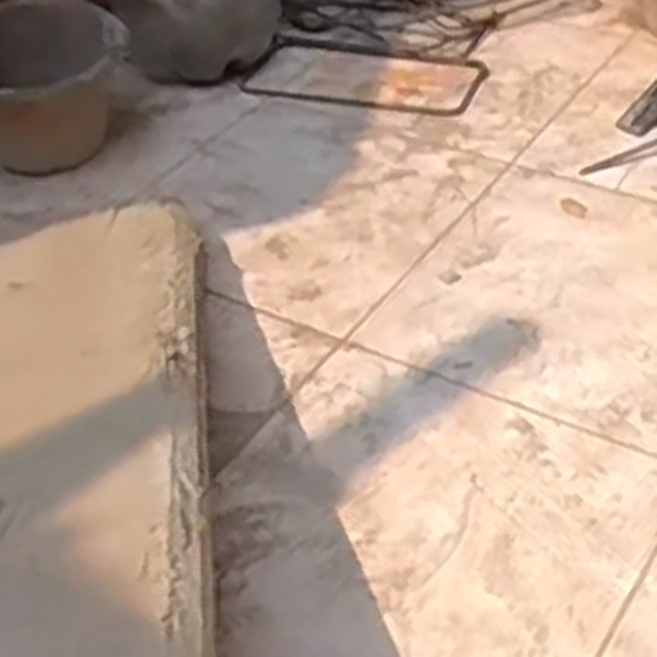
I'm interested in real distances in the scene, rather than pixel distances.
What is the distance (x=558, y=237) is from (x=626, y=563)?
475 mm

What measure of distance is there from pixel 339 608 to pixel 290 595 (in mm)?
45

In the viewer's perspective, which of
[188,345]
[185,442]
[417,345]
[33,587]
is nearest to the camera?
[33,587]

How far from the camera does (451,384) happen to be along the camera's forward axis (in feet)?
3.760

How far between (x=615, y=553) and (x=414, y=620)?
18.5 cm

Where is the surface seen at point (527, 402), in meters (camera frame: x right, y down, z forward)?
(0.198, 0.074, 1.132)

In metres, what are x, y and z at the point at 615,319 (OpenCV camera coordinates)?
(0.310, -0.010, 1.216)

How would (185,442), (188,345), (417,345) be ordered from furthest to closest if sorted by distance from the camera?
(417,345), (188,345), (185,442)

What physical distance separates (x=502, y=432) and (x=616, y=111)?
0.631 meters

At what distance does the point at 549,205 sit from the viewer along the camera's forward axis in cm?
138.7

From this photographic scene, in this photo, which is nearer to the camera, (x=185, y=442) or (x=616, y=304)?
(x=185, y=442)

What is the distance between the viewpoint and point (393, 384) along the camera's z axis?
1172 millimetres

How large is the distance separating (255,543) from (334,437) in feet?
0.494

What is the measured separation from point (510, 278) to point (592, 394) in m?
0.201

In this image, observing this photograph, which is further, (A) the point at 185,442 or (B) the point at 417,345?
(B) the point at 417,345

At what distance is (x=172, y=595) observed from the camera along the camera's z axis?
687 mm

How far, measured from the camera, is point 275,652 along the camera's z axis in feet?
3.117

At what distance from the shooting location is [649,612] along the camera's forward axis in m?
0.939

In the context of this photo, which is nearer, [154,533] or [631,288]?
[154,533]

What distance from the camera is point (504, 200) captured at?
1.403 m

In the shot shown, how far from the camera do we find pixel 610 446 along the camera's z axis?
107.5 centimetres

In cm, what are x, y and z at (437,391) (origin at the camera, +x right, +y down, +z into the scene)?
(10.9, 6.3, 114.2)

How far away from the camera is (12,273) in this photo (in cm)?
116.6
